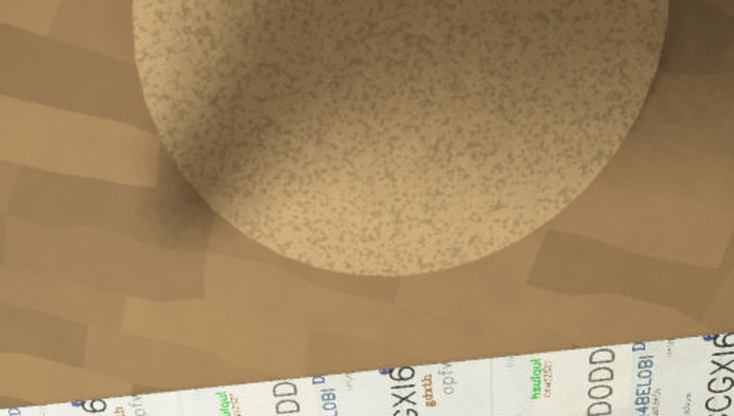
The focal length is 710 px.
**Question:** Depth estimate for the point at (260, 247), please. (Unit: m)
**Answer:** 0.133

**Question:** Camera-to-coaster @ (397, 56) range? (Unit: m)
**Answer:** 0.118

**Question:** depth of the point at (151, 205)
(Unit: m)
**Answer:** 0.128

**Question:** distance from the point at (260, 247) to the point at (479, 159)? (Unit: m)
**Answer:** 0.043

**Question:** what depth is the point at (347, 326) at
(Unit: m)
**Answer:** 0.141

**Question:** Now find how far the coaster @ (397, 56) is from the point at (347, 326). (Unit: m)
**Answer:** 0.054

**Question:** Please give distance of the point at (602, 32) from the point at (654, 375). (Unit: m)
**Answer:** 0.073

